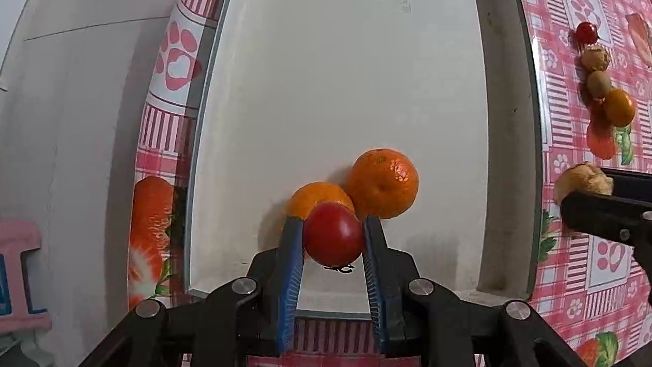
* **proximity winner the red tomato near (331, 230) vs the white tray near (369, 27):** the red tomato
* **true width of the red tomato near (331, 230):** 2.4 cm
